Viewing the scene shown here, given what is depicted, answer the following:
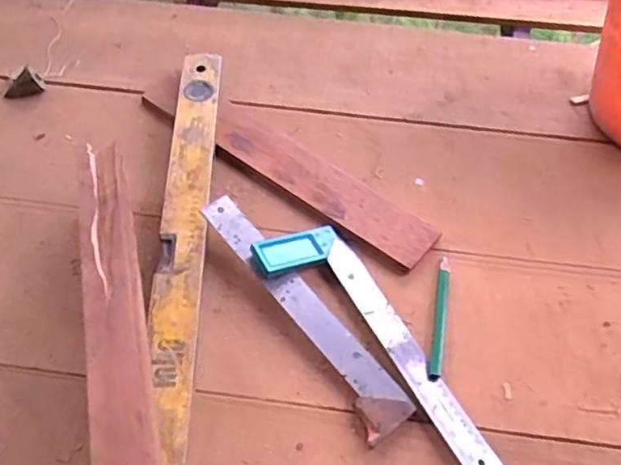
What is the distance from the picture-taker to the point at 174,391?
0.57 meters

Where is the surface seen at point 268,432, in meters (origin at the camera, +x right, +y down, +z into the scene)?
(-0.039, 0.183, 0.580)

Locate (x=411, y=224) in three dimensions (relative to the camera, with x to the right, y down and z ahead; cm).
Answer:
(11.1, -0.9, 69.4)

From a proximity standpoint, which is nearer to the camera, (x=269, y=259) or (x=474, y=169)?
(x=269, y=259)

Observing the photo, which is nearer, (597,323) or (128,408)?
(128,408)

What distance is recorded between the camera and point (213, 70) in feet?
2.64

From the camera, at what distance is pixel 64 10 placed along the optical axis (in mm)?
917

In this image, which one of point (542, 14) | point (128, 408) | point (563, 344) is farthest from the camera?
point (542, 14)

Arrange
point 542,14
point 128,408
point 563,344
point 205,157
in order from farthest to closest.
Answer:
1. point 542,14
2. point 205,157
3. point 563,344
4. point 128,408

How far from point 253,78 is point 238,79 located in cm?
2.1

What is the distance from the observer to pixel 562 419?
59.7 centimetres

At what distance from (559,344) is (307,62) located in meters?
0.48

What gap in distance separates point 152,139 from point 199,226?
0.16 metres

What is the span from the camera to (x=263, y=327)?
2.089 ft

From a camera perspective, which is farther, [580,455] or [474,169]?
[474,169]

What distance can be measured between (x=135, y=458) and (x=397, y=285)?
0.32 metres

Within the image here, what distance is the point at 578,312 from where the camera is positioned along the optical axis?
665mm

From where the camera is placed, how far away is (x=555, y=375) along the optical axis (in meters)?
0.62

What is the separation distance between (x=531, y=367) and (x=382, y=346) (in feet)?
0.49

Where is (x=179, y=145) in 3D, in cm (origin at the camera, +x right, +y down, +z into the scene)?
(-15.3, -10.1, 73.7)

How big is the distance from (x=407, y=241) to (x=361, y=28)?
14.49 inches

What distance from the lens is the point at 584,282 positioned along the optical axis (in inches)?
26.90

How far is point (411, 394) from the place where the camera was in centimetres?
59.6
